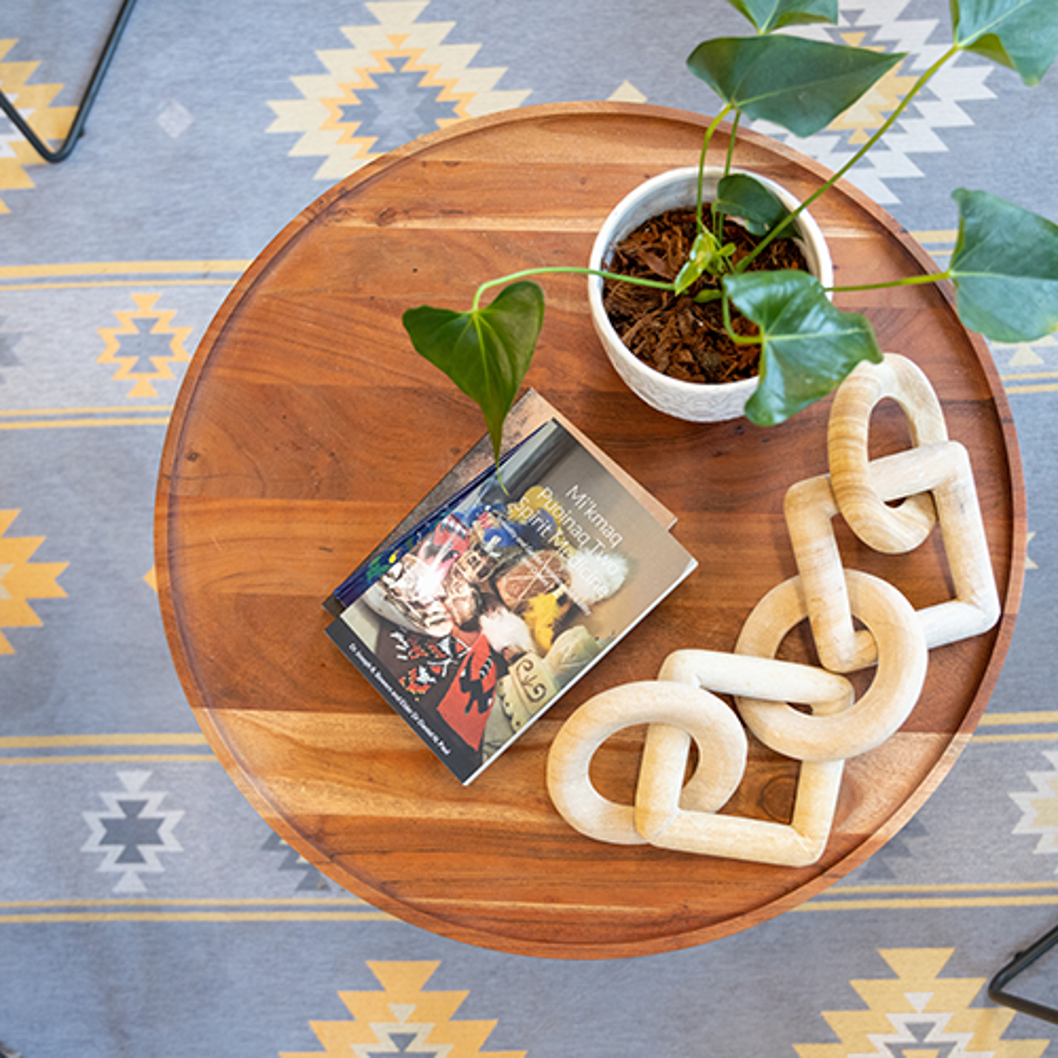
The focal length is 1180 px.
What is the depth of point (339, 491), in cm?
89.3
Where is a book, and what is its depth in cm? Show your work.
Location: (506, 589)
Opposite edges: (392, 707), (621, 470)
Size in pixels = √((621 - 392)² + (707 - 470)²) = 330 px
True size ≈ 23.9 cm
Distance from the camera = focal length × true size / size in pixels = 1180 × 23.9 / 330 = 85.5 cm
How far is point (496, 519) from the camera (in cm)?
86.9
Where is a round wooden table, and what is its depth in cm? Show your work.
Location: (392, 428)
Opposite edges: (341, 187), (735, 929)
Size in pixels = √((735 - 341)² + (929 - 187)²) = 840 px
True size ≈ 62.9 cm
Distance from the camera = focal length × true size / size in pixels = 1180 × 62.9 / 840 = 88.4 cm
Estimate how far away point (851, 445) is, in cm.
78.6
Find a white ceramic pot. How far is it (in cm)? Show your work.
Location: (614, 348)
Opposite edges: (669, 413), (697, 168)
Size in pixels = √((697 - 669)² + (413 - 168)²) = 247 px
True size ≈ 16.4 cm
Distance from the camera = focal length × true size / size in pixels = 1180 × 16.4 / 247 = 78.3 cm
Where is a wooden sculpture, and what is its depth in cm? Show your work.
Location: (803, 684)
Opposite edges: (646, 841), (959, 447)
Size in pixels = √((959 - 646)² + (841 - 447)²) = 503 px
True size ≈ 34.8 cm
Distance from the camera = focal length × true size / size in pixels = 1180 × 34.8 / 503 = 81.6 cm
